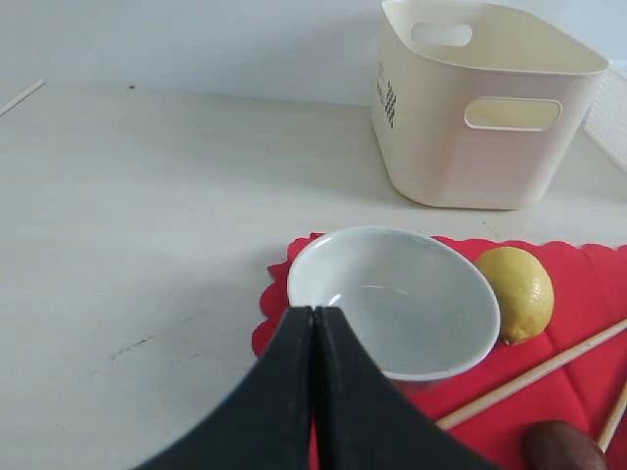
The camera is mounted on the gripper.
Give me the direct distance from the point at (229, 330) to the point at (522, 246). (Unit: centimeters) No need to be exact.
That's roughly 26 centimeters.

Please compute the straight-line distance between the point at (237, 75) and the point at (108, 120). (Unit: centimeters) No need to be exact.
Around 17 centimeters.

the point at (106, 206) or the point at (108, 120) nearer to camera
The point at (106, 206), I think.

